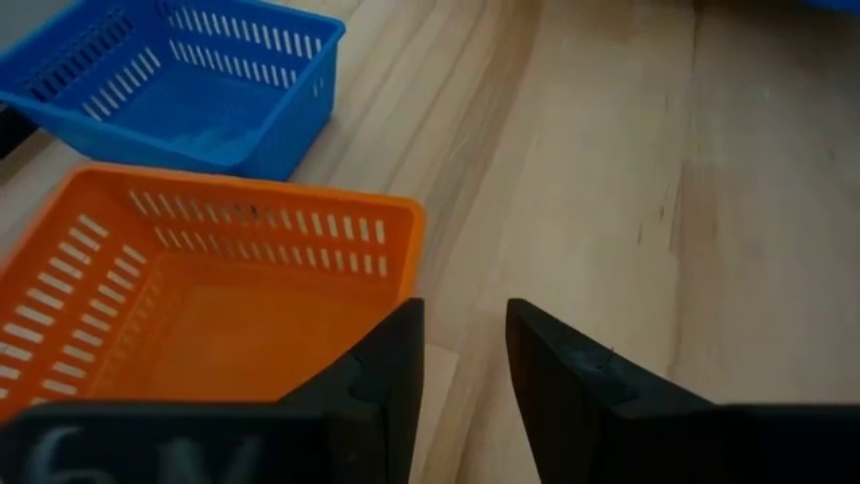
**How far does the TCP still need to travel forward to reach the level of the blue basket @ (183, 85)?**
0.211 m

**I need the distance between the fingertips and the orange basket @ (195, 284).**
0.168 m

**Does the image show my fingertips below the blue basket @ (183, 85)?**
yes

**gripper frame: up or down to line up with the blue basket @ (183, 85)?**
up

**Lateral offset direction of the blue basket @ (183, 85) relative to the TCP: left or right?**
left

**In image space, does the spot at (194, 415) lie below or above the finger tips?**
below

